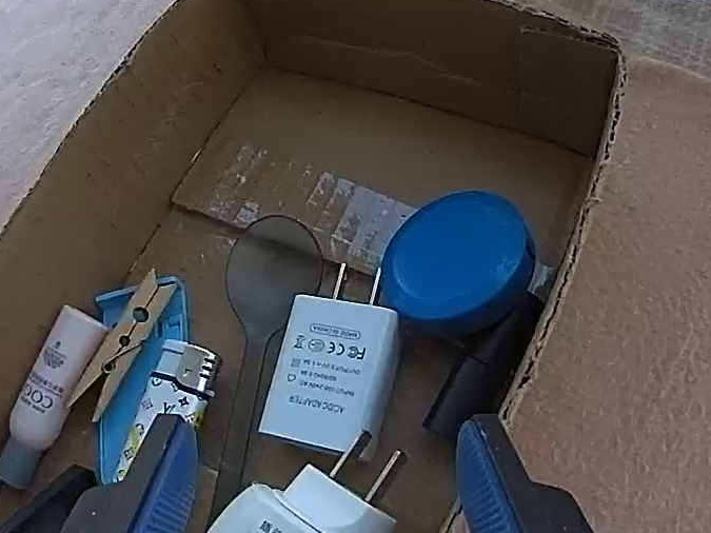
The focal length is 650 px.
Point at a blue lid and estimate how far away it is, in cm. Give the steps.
Position in the image: (458, 264)
Opposite edges: (405, 325), (511, 204)
Size in pixels = √((511 − 405)² + (325 − 204)²) = 161 px
Physical size ≈ 5.1 cm
Depth = focal length × physical size / size in pixels = 650 × 5.1 / 161 = 20.6 cm
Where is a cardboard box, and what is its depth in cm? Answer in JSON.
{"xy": [335, 98], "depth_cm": 26.9}
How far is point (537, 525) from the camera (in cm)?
8.3
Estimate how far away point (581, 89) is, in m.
0.20
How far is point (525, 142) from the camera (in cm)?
23.8
